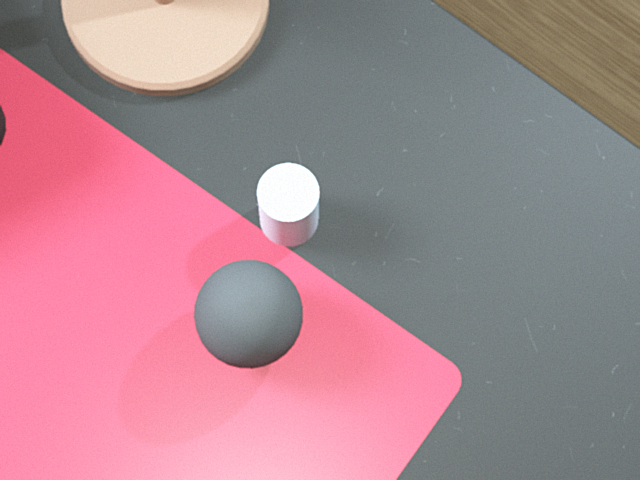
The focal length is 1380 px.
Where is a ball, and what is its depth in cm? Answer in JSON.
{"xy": [248, 314], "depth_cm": 68.4}
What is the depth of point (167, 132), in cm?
77.5
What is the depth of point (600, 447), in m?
0.72
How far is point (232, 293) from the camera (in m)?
0.69
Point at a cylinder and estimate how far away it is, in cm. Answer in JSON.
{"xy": [288, 204], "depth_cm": 71.6}
